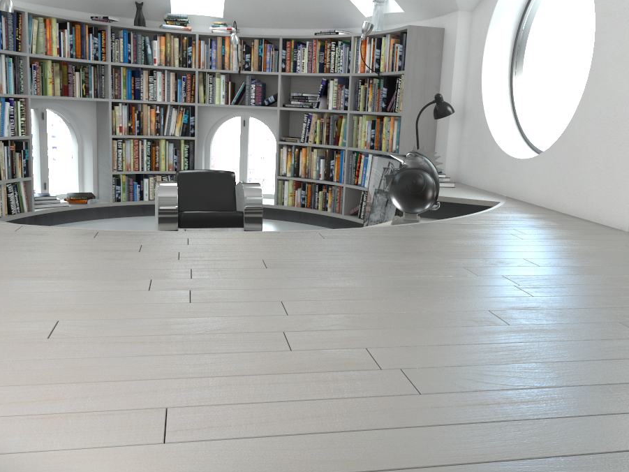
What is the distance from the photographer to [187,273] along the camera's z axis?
2.17 meters

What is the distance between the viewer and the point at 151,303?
1.83 meters

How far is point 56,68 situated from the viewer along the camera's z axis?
241 inches

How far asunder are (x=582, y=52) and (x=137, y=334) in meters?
30.9

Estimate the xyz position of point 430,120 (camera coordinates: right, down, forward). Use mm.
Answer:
(1071, -1068, 5681)

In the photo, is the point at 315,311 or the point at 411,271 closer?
the point at 315,311

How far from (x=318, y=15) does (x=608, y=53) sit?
3.79 metres

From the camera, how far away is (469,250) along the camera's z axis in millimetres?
2750

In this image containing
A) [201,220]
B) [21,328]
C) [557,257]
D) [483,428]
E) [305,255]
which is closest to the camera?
[483,428]

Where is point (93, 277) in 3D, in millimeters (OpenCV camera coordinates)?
(-732, 137, 2067)

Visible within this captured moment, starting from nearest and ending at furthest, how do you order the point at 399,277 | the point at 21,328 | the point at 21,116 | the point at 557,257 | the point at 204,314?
the point at 21,328
the point at 204,314
the point at 399,277
the point at 557,257
the point at 21,116

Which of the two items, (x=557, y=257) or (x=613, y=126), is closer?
(x=557, y=257)

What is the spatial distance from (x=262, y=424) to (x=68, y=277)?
1160 millimetres

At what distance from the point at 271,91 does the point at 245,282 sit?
17.8 ft

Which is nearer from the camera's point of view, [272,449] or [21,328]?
[272,449]

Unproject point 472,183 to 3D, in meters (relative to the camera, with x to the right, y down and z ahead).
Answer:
(1.35, -0.45, 5.28)

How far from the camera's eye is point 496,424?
1.20 meters

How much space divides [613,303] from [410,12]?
14.9 ft

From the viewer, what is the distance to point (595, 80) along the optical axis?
367 centimetres

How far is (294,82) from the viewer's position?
710 cm

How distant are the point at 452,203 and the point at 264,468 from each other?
371cm

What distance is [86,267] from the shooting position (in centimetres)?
219

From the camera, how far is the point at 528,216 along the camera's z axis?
3.77 metres
